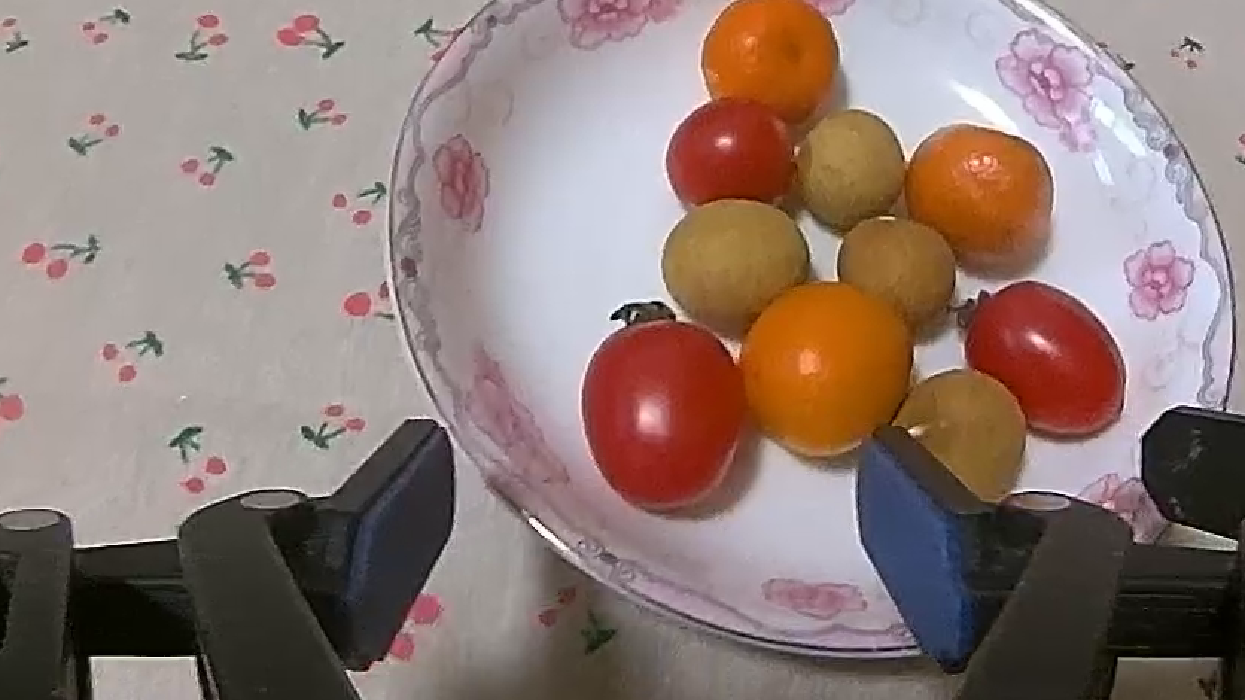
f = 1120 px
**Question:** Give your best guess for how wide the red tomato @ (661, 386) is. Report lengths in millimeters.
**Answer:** 31 mm

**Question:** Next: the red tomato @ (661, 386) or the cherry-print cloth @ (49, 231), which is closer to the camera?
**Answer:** the red tomato

